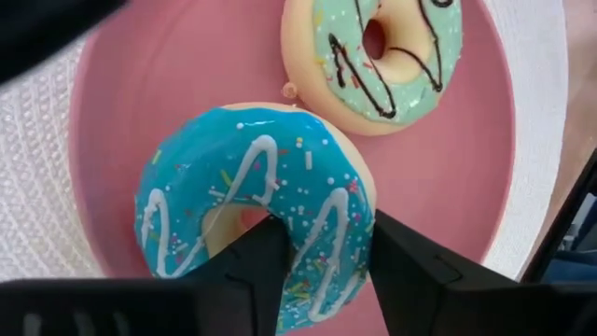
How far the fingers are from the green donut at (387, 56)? 0.075 m.
